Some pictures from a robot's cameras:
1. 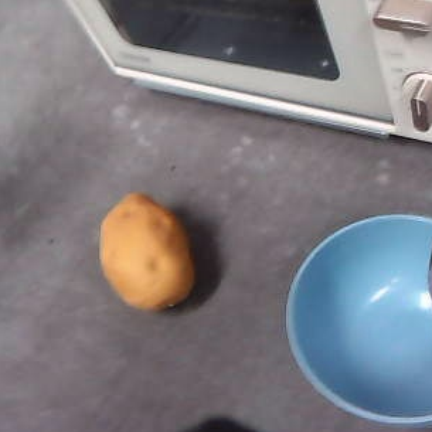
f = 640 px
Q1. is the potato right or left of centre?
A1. left

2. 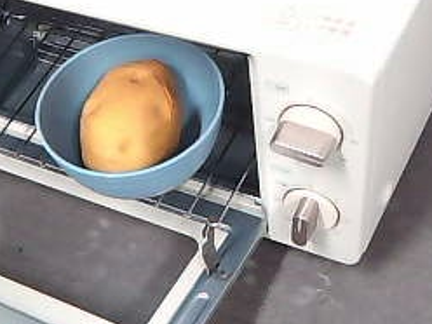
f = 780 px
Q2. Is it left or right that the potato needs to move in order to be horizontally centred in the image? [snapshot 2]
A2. right

